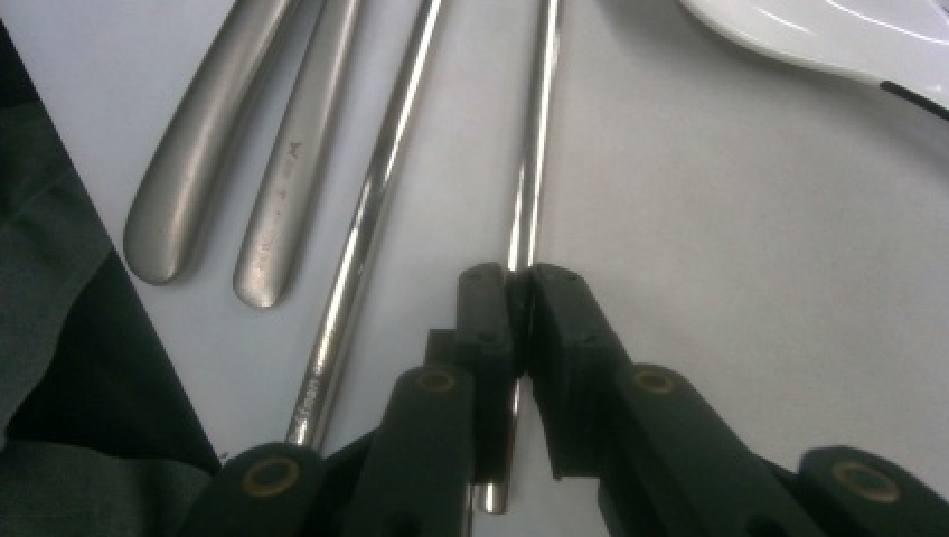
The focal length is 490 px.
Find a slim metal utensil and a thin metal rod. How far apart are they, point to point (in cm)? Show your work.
Slim metal utensil: at (292, 182), depth ≈ 11.1 cm
Thin metal rod: at (314, 399), depth ≈ 11.4 cm
Difference in the image plane ≈ 5.1 cm
Depth difference = 11.4 - 11.1 = 0.3 cm
Total distance = sqrt(difference in the image plane^2 + depth difference^2) = sqrt(5.1^2 + 0.3^2) = 5.1 cm
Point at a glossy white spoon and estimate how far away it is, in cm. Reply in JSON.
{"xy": [874, 41], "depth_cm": 9.7}
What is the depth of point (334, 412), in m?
0.114
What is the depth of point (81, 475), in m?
0.164
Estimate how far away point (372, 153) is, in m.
0.113
